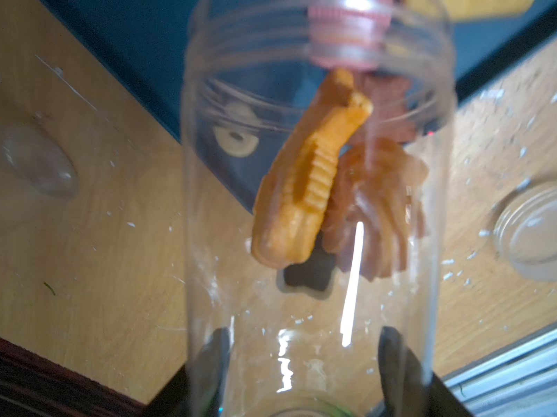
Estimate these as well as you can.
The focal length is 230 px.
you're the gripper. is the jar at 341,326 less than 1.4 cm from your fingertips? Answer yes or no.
no
